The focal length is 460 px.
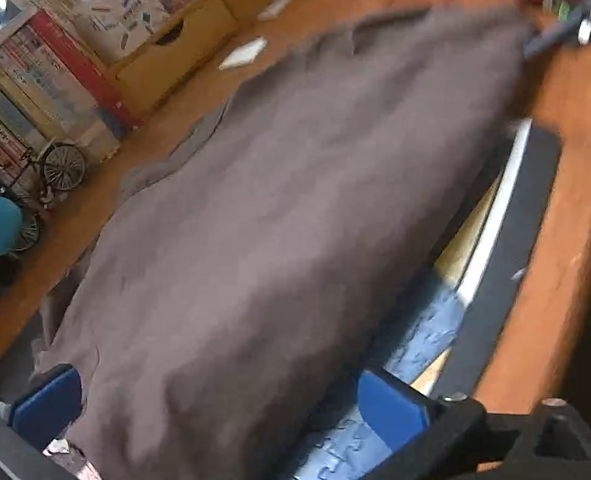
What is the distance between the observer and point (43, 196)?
1.840ft

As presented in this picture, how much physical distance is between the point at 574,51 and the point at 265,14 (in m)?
0.584

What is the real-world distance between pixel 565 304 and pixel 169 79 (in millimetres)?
632

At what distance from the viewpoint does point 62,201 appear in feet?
1.906

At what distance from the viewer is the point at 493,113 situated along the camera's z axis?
24.5cm

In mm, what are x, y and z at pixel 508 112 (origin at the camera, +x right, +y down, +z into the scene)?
(134, -78, 254)

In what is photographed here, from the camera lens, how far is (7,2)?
51.9 cm

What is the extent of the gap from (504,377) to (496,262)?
57 mm

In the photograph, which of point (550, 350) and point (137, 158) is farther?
point (137, 158)

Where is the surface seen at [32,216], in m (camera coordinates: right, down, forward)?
(-0.353, -0.034, 0.548)

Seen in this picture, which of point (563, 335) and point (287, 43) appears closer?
point (563, 335)

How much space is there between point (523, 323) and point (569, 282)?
0.097 feet

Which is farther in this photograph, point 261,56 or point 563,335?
point 261,56

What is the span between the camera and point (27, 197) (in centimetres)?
54.8

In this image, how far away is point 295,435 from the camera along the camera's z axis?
0.188 metres

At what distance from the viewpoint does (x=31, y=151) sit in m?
0.553

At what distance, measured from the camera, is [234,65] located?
60.5 cm
